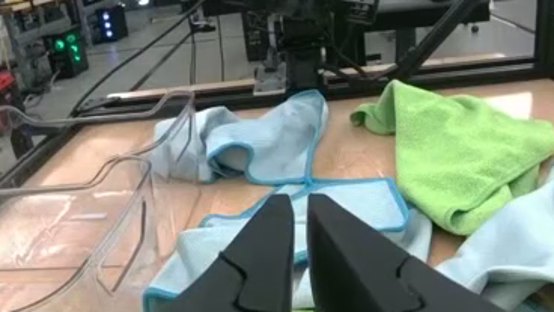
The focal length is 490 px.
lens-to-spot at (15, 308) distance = 37 centimeters
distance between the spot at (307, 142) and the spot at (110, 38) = 490 centimeters
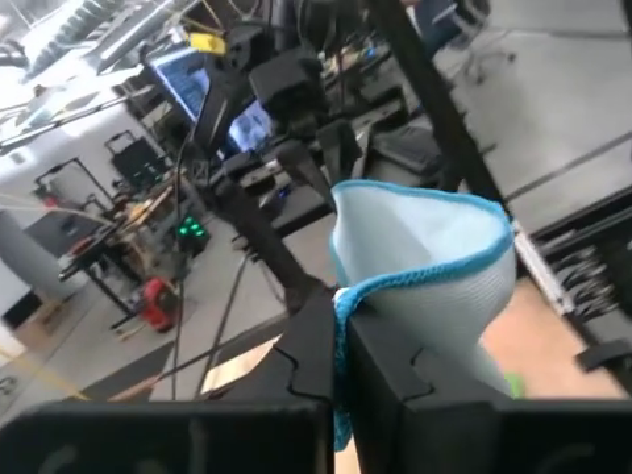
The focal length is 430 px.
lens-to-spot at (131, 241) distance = 467 centimeters
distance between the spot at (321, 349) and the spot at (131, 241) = 504 centimeters
